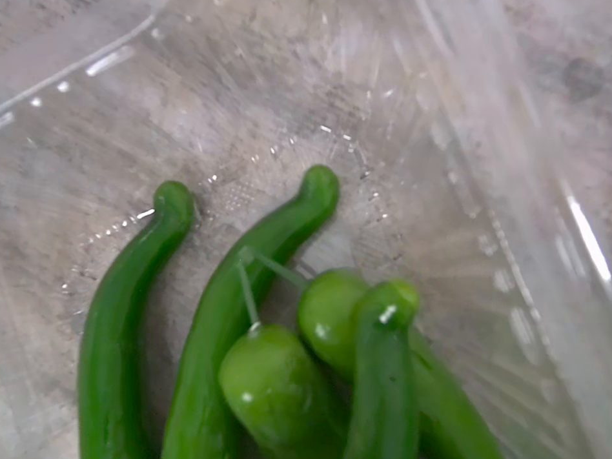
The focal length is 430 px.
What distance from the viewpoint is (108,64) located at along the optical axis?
0.139m

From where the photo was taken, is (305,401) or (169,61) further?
(169,61)

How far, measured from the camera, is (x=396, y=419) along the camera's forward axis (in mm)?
78

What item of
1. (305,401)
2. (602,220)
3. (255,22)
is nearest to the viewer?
(305,401)

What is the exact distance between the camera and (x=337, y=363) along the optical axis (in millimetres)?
96

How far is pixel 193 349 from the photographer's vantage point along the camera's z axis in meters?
0.103

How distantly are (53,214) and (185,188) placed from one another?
0.044 m

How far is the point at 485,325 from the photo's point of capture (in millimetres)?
114

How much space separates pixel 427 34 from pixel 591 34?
4.3 cm

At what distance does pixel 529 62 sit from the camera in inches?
4.67

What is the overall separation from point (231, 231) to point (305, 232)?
0.023m

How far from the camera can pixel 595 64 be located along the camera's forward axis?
4.55 inches

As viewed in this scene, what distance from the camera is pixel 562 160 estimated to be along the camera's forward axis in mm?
115

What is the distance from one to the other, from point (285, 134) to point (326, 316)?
55 mm

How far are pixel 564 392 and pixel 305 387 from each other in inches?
2.81

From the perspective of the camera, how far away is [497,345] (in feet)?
0.371

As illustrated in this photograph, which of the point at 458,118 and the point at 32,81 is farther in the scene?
the point at 32,81

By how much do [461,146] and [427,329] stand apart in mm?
48

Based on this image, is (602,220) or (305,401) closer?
(305,401)

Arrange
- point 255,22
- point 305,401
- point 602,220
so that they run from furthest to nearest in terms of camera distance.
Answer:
point 255,22, point 602,220, point 305,401

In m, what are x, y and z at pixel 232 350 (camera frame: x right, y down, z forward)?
(-0.017, 0.026, 0.098)

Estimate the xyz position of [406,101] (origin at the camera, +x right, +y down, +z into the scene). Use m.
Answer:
(0.028, -0.033, 0.123)

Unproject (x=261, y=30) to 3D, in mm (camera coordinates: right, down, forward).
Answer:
(-13, -54, 132)
